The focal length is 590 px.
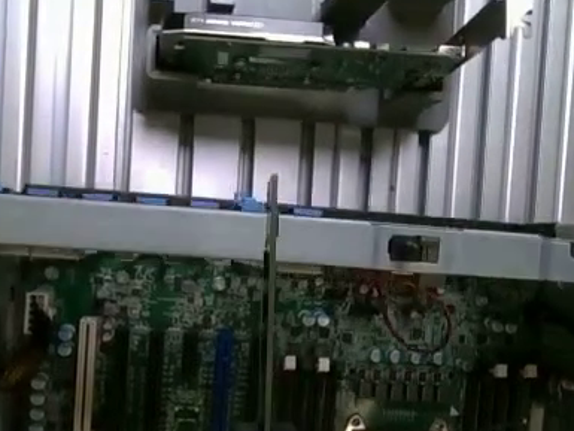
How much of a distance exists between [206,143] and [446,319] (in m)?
0.191

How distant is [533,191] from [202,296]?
241mm

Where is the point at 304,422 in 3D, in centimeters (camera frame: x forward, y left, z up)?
(36.0, -1.1, -12.9)

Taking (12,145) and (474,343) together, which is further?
(474,343)

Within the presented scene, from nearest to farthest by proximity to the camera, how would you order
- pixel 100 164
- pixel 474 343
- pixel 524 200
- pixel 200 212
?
pixel 200 212
pixel 100 164
pixel 474 343
pixel 524 200

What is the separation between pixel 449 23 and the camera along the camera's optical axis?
0.413m

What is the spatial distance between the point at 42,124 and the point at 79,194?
0.175 ft

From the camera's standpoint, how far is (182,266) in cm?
35.1

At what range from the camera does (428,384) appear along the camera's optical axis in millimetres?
382

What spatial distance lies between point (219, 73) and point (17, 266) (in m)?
0.161

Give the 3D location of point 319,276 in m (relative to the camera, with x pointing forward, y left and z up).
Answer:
(0.368, -0.020, -0.038)

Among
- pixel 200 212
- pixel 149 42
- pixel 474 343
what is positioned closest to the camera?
pixel 200 212

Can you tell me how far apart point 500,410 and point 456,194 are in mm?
146

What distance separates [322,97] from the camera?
15.34 inches

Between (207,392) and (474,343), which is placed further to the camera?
(474,343)

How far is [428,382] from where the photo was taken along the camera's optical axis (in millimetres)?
382

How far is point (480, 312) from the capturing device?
0.392 m

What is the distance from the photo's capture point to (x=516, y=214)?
1.397 feet

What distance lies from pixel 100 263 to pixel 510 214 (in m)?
0.278

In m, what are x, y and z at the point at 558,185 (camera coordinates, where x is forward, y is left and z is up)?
(0.434, -0.186, 0.019)

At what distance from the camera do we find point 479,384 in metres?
0.389

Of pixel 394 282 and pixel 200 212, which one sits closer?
pixel 200 212

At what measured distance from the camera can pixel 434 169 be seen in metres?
0.413
